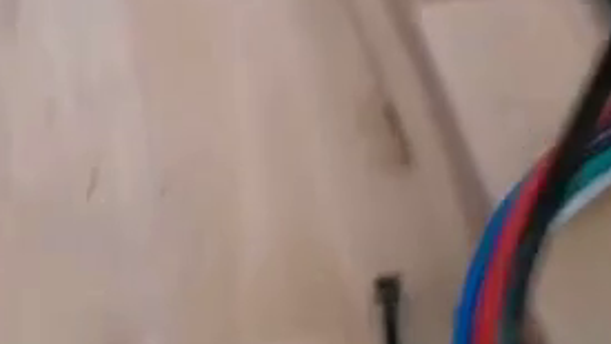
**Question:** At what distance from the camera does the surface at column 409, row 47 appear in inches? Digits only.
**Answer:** 9.2

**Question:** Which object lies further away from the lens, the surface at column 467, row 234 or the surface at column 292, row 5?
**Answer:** surface at column 292, row 5

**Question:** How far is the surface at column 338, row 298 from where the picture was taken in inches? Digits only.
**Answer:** 7.1

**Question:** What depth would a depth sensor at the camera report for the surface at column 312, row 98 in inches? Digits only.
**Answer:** 8.8

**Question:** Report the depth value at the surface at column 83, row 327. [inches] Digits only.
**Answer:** 7.3

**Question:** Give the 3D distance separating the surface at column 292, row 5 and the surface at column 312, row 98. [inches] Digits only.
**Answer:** 1.7

